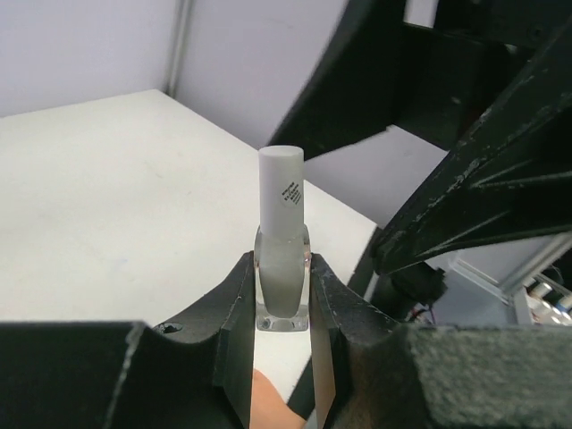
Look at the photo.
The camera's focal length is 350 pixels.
Point x=71, y=129 is at a depth of 69 cm.
Measured in 3D, the distance from point x=124, y=222 to point x=85, y=166 is 15 cm.
Measured from the camera, point x=466, y=148 is 10 cm away.
The vector from point x=159, y=296 to point x=365, y=265 has a length of 40 cm.
Point x=85, y=166 lies at roughly 62 cm from the camera.
